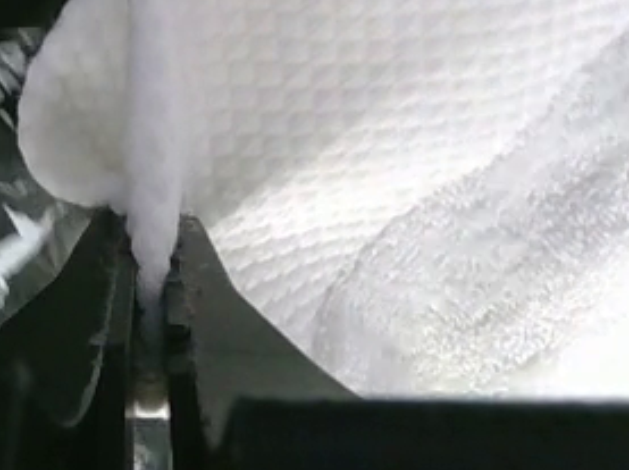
Depth to the surface at (205,348), please. Roughly 89mm.
Please identify which of the surface at (409,112) and the surface at (484,359) is nearest the camera. The closer one is the surface at (409,112).
Is the surface at (573,189) in front of the surface at (37,316), as seen from the camera? no
Compare the surface at (82,368) with the surface at (618,328): which one is closer to the camera? the surface at (82,368)
Straight-line distance, the surface at (82,368) to the surface at (205,348)? 13mm
